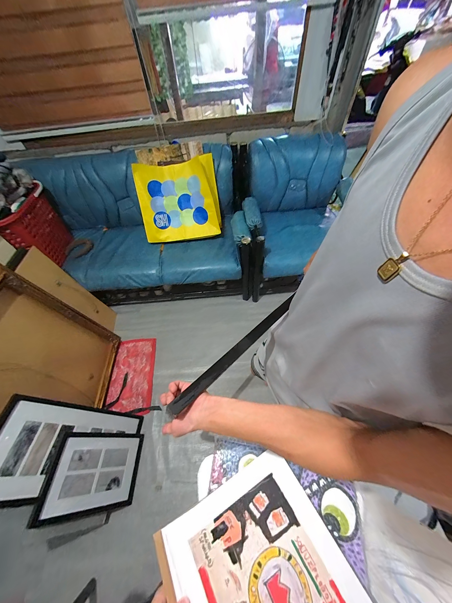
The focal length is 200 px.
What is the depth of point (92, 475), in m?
0.90
